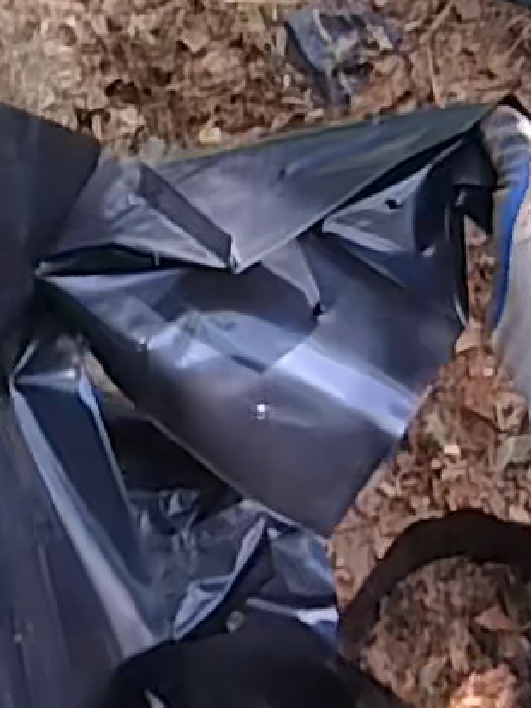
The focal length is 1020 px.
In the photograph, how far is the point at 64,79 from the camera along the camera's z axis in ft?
3.371

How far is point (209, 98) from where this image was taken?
101.6cm

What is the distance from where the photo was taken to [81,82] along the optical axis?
1.031 meters

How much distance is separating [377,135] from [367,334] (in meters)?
0.095

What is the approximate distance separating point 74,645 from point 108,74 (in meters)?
0.702

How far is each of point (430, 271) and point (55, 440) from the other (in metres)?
0.187

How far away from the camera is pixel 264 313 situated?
1.584 feet

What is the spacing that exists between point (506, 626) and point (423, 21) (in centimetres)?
58.6

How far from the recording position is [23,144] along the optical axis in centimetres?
45.9

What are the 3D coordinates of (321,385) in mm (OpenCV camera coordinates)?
(26, 13, 480)

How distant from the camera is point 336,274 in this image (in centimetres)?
48.3

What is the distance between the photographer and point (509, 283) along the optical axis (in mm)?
430

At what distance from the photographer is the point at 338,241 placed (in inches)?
18.95

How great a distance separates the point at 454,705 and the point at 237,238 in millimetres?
401

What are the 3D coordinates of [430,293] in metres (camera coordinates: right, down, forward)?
(0.078, -0.029, 0.480)

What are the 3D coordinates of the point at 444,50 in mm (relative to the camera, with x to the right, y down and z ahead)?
(179, -306, 986)

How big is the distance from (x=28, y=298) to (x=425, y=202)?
189 millimetres

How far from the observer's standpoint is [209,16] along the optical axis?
1001 mm
